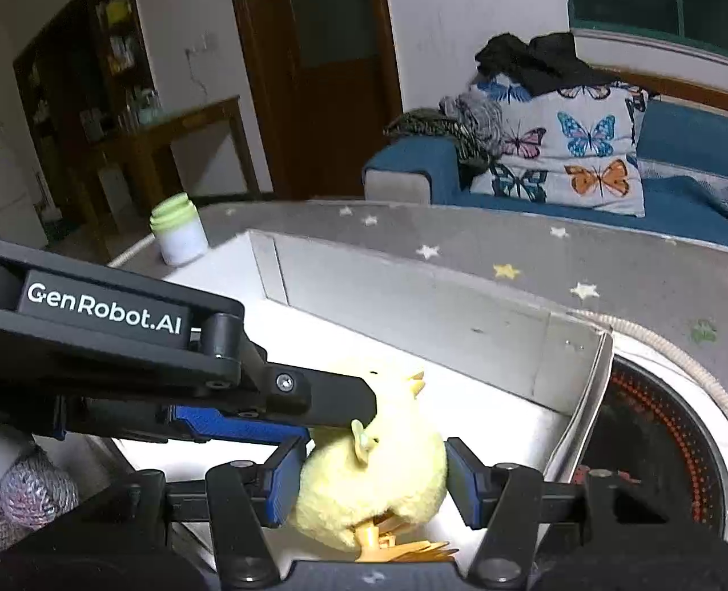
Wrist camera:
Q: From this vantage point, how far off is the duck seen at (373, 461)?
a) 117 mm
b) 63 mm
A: a) 117 mm
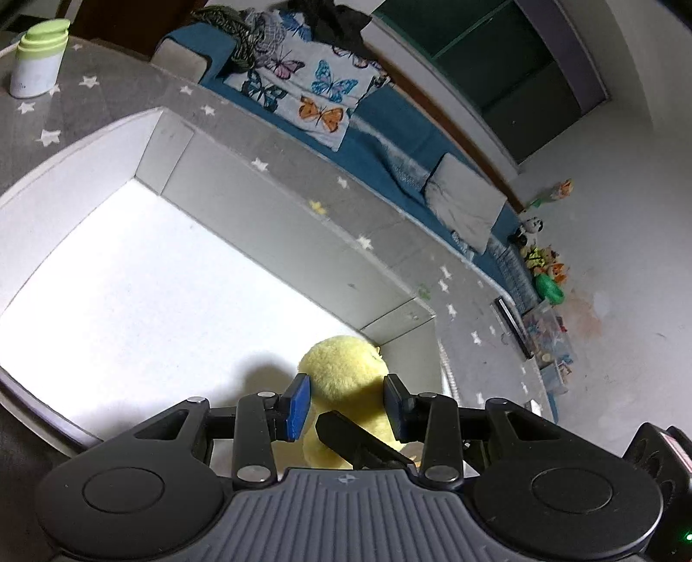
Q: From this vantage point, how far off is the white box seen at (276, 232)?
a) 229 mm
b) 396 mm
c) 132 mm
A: a) 229 mm
